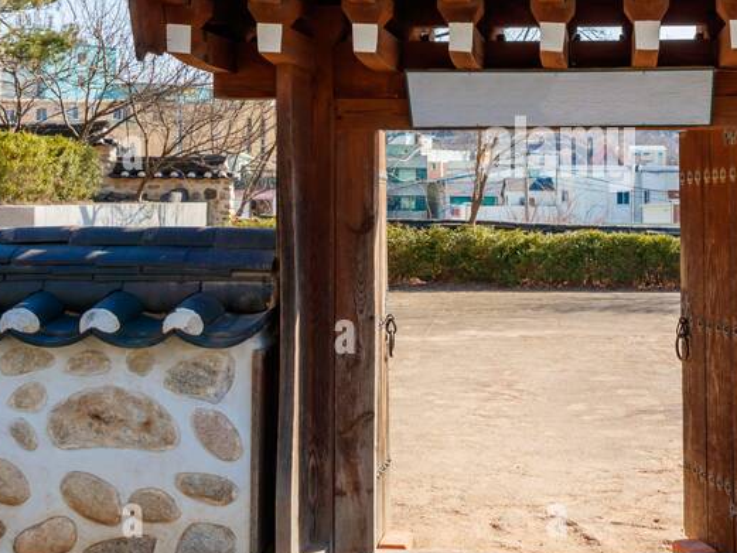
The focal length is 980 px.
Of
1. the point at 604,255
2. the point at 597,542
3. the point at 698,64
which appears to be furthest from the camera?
the point at 604,255

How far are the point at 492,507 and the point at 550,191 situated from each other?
38078 mm

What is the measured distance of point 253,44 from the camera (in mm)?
3952

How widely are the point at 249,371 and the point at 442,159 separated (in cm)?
3714

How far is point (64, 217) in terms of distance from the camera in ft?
50.4

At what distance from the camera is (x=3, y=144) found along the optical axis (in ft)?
48.3

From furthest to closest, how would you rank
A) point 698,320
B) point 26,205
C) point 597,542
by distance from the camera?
point 26,205 → point 597,542 → point 698,320

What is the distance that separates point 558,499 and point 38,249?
3901 millimetres

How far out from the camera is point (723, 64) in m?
3.34

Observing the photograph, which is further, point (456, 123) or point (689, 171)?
point (689, 171)

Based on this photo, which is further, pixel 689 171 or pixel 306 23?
pixel 689 171

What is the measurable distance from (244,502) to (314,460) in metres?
0.30

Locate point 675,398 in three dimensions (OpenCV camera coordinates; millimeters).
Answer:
(3214, 1282, 9984)

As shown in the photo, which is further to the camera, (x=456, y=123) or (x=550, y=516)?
(x=550, y=516)

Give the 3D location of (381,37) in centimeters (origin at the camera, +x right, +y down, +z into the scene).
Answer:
(5, -84, 347)

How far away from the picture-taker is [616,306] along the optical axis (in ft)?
57.1

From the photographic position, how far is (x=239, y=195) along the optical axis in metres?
26.6

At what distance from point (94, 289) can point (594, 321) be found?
12607 millimetres

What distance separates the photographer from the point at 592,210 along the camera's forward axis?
43.6 m

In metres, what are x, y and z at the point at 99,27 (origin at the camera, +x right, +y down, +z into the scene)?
(-4.85, -4.67, 19.35)

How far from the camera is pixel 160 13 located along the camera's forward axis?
3395 millimetres

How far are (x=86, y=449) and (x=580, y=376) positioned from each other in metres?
8.14

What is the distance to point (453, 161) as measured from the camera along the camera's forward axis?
141 feet
